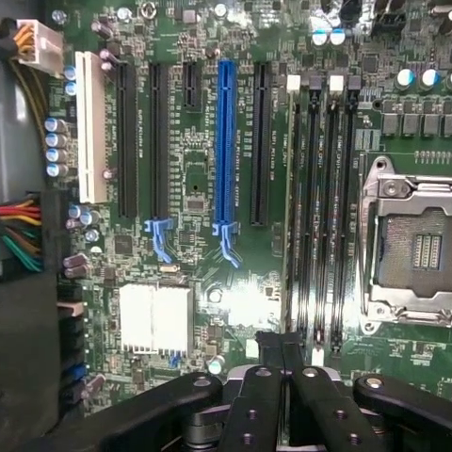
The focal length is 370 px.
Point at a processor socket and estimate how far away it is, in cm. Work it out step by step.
Position in the image: (430, 230)
Edge pixels: (429, 324), (434, 176)
Size in the image = √((434 − 429)² + (324 − 176)²) = 148 px
Actual size ≈ 8.4 cm
Depth = focal length × actual size / size in the image = 370 × 8.4 / 148 = 21.0 cm
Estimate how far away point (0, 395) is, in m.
0.186
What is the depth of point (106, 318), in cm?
24.6
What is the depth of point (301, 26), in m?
0.204
